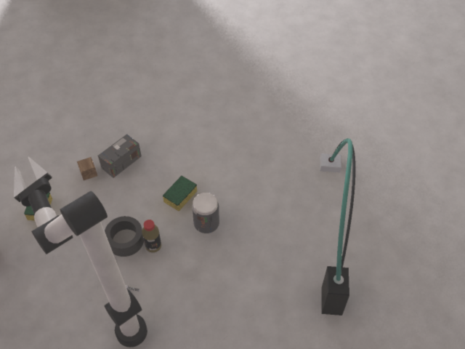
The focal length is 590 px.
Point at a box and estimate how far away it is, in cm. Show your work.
Position in the image: (120, 155)
Edge pixels: (102, 169), (137, 142)
Size in the image = √((137 - 102)² + (169 - 142)²) = 44 px
True size ≈ 13.8 cm
Distance = focal length × true size / size in the image = 590 × 13.8 / 44 = 185.0 cm
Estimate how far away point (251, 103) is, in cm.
207.7
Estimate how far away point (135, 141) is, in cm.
188.4
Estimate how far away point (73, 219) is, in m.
1.121
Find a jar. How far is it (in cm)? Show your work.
Position in the image: (205, 213)
Edge pixels: (203, 192), (208, 233)
Size in the image = √((208 - 203)² + (233 - 192)²) = 41 px
True size ≈ 12.7 cm
Distance = focal length × true size / size in the image = 590 × 12.7 / 41 = 182.8 cm
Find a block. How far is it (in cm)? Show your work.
Position in the image: (87, 168)
Edge pixels: (84, 159), (90, 177)
Size in the image = √((90 - 84)² + (177 - 159)²) = 19 px
True size ≈ 6.0 cm
Distance = focal length × true size / size in the image = 590 × 6.0 / 19 = 186.3 cm
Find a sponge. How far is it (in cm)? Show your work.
Position in the image: (179, 193)
Edge pixels: (168, 205), (190, 181)
Size in the image = √((190 - 168)² + (205 - 181)²) = 33 px
True size ≈ 10.2 cm
Distance = focal length × true size / size in the image = 590 × 10.2 / 33 = 182.4 cm
